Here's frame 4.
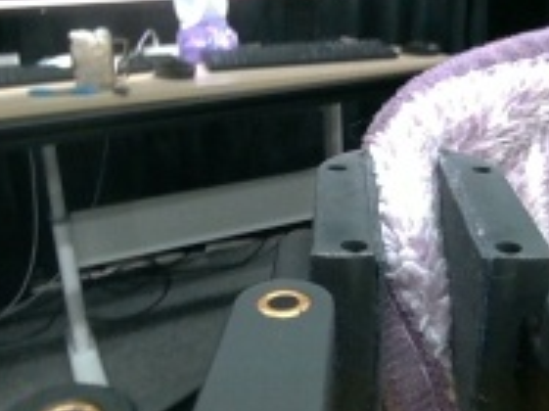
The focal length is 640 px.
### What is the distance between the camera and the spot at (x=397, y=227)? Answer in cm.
Around 9 cm

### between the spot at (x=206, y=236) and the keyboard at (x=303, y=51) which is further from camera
The spot at (x=206, y=236)

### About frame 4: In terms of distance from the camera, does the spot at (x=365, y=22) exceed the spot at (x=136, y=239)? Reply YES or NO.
YES

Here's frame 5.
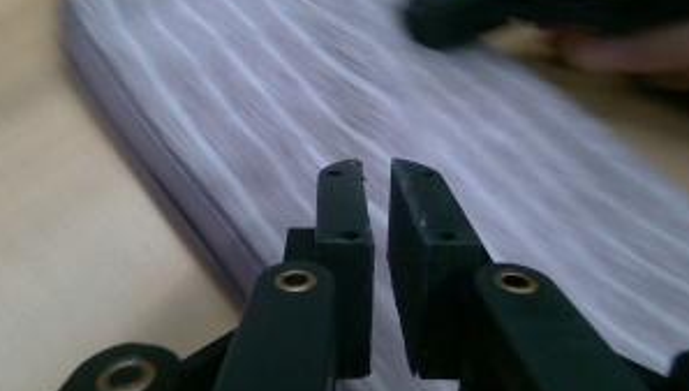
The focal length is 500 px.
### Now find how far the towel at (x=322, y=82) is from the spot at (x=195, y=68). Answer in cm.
Around 4 cm

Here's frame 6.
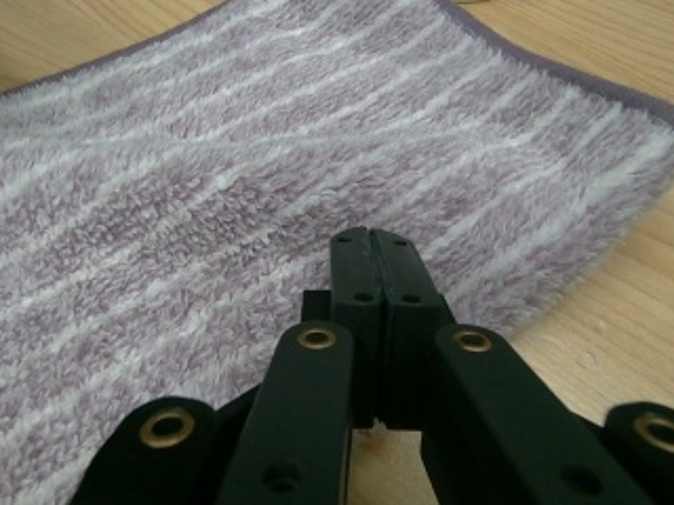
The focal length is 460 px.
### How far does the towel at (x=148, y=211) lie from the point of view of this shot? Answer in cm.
Around 12 cm

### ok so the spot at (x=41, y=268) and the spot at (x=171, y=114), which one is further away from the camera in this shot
The spot at (x=171, y=114)

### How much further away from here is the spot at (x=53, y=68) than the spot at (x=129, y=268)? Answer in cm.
Around 6 cm

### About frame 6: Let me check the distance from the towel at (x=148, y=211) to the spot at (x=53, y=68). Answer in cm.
Around 10 cm

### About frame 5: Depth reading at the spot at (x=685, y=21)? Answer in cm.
Around 17 cm

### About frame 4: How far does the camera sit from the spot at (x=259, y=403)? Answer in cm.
Around 5 cm

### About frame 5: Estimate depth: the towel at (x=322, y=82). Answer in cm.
Around 17 cm

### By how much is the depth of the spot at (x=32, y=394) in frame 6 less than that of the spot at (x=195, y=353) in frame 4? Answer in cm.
162 cm

